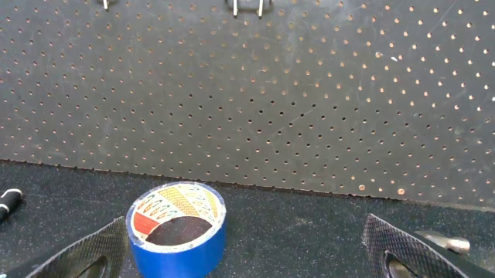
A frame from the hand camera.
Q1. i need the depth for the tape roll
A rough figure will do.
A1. 289 millimeters or so.

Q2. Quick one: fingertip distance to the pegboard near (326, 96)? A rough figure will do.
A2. 243 millimeters away.

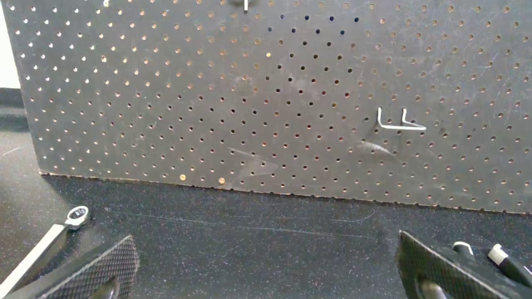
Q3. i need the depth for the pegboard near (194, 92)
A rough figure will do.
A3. 321 millimeters or so.

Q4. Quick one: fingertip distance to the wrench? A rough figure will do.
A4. 304 millimeters away.

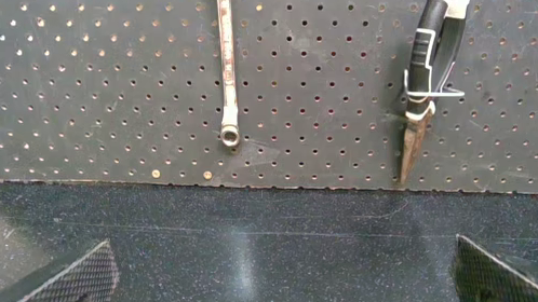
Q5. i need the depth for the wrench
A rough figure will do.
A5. 322 millimeters or so.

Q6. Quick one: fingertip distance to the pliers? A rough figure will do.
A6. 250 millimeters away.

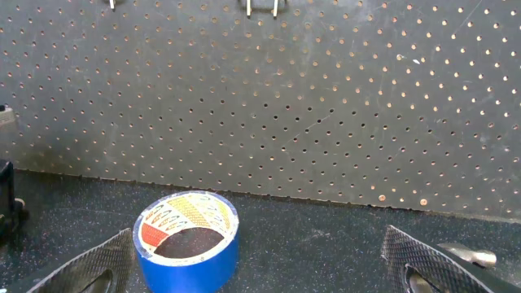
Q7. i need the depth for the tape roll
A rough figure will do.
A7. 286 millimeters or so.

